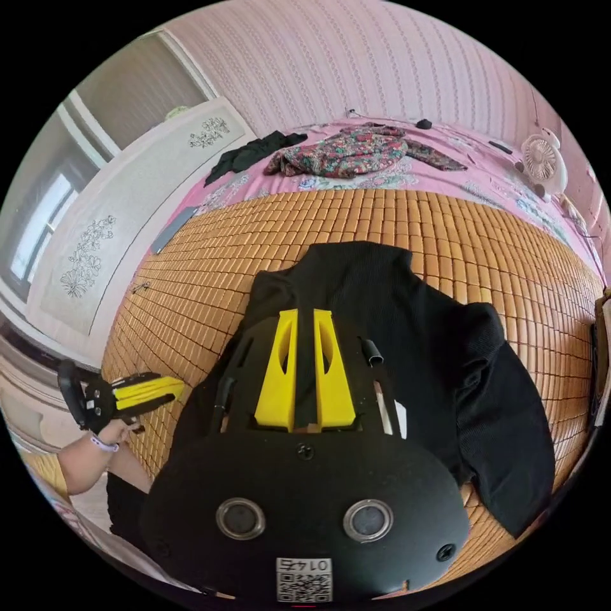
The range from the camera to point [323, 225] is 33.8 cm.
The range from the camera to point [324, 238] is 32.0 cm.
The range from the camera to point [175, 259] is 50.1 cm.
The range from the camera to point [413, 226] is 27.0 cm.
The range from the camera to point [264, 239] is 37.3 cm.
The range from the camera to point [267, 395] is 6.5 cm.
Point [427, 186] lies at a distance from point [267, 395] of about 50.6 cm.
